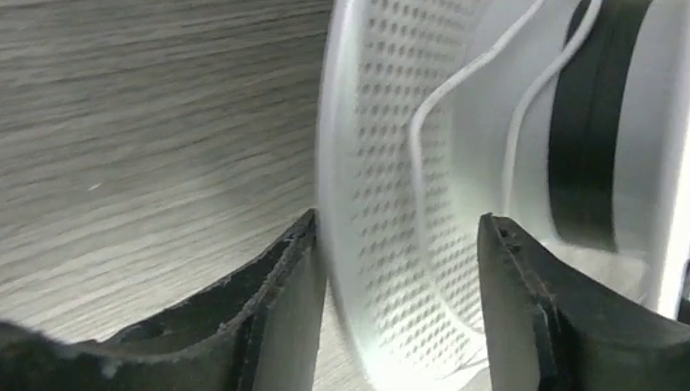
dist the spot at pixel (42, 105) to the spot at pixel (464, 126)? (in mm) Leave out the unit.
109

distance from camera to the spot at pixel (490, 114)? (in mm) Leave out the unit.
165

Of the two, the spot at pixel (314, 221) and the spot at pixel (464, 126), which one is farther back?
spot at pixel (464, 126)

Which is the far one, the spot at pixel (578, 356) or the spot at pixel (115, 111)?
spot at pixel (115, 111)

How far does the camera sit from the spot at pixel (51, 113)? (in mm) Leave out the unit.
136

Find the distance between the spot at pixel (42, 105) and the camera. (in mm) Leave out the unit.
134

